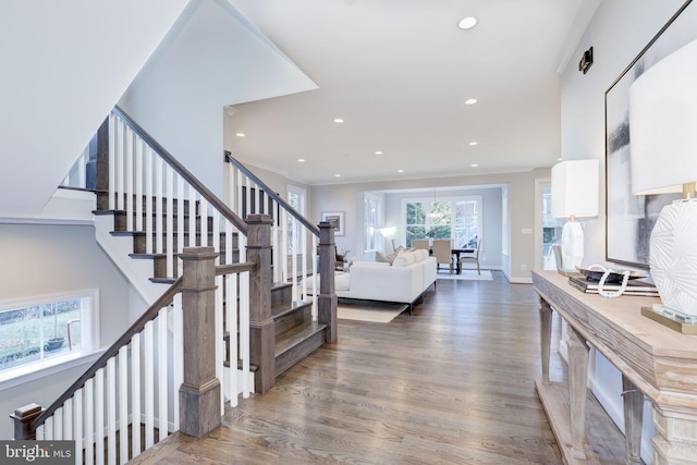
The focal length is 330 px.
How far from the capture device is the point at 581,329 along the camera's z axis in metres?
1.26

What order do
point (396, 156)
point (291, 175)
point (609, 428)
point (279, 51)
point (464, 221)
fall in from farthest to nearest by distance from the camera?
1. point (464, 221)
2. point (291, 175)
3. point (396, 156)
4. point (279, 51)
5. point (609, 428)

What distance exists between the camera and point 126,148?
3031mm

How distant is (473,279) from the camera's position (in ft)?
26.0

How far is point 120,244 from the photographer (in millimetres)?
2916

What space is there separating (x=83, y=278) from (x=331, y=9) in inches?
147

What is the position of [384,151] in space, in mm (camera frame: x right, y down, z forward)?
(666, -1470, 5965)

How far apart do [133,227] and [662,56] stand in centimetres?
372

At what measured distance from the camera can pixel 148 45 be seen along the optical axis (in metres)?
1.86

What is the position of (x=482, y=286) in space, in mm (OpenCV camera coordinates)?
(2801, 1134, 6809)

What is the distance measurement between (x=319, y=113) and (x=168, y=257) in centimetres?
250

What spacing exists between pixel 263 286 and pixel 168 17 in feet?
5.50

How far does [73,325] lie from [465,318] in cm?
466

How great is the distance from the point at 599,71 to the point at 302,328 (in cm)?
302

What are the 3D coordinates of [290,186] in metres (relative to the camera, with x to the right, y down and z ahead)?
(-1.52, -1.19, 8.51)

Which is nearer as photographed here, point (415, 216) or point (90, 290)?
point (90, 290)

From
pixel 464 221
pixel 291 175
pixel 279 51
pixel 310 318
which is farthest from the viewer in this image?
pixel 464 221

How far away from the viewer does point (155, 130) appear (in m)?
4.09

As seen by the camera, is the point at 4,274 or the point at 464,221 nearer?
the point at 4,274

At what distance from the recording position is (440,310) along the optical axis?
15.6 feet

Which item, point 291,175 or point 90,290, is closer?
point 90,290

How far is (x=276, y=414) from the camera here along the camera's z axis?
1.98m

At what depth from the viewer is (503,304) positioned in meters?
5.13
